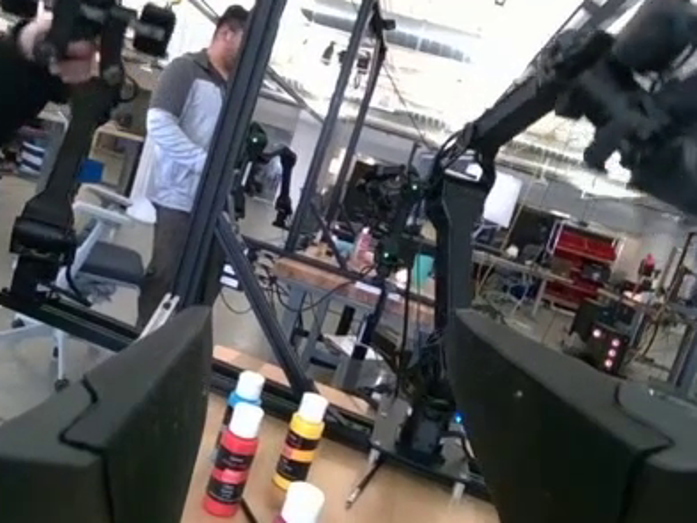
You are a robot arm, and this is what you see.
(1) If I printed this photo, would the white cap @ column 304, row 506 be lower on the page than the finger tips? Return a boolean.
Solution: true
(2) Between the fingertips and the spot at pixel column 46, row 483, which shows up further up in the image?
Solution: the fingertips
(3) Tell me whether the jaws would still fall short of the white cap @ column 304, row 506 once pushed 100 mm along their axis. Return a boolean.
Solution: true
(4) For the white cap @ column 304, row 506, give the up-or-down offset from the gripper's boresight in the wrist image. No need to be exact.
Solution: down by 265 mm
